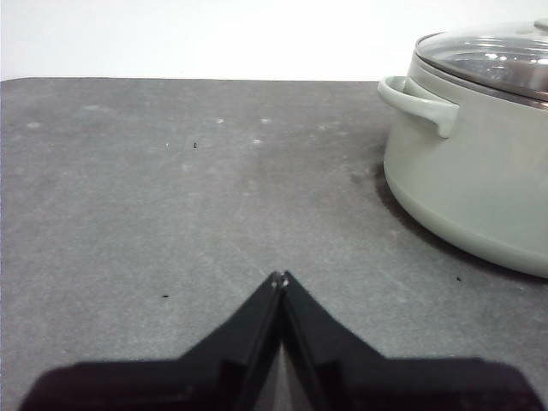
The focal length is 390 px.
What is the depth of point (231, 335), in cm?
8.8
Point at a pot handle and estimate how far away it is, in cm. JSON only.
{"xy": [421, 102], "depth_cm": 26.9}
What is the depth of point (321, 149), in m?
0.484
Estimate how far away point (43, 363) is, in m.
0.227
